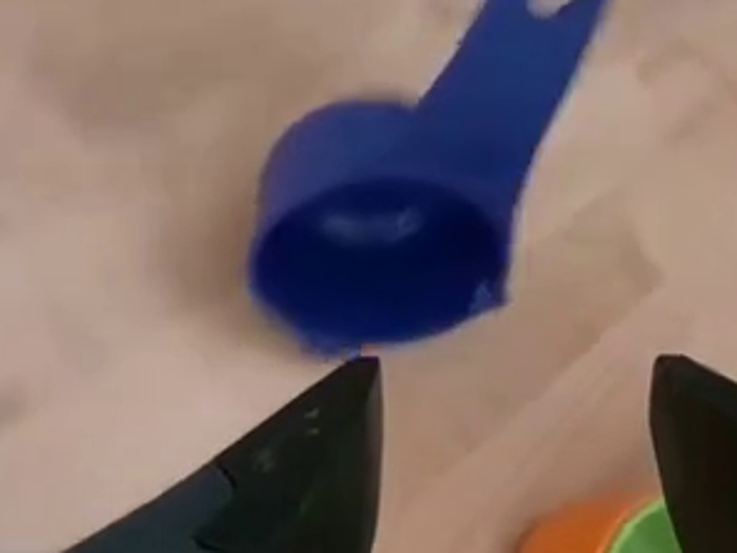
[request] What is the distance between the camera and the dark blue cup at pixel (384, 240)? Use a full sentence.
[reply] The dark blue cup at pixel (384, 240) appears at a camera distance of 26.1 centimetres.
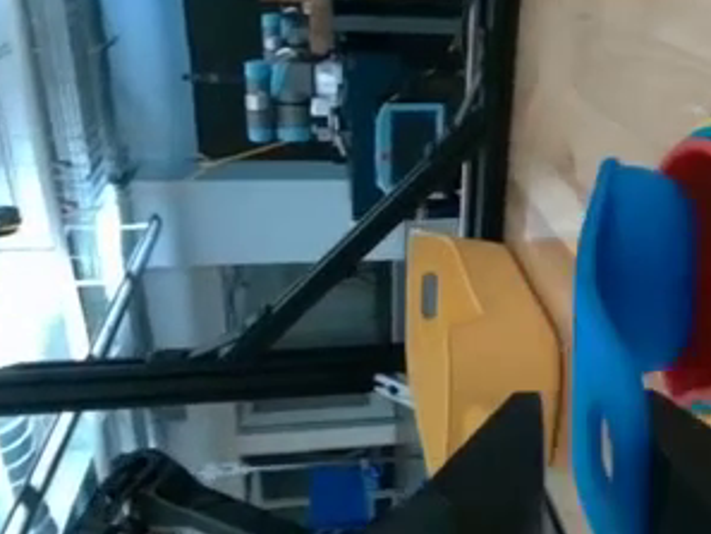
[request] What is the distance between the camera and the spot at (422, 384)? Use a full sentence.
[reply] The spot at (422, 384) appears at a camera distance of 63.7 centimetres.
